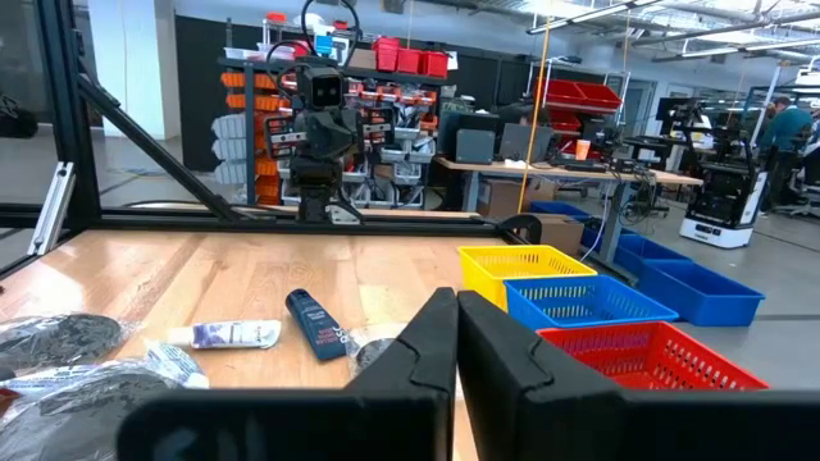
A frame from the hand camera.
In the image, the sideways direction toward the red latticed plastic basket at column 645, row 354 for the gripper is right.
The sideways direction that takes the gripper away from the blue tray at column 561, row 301 is left.
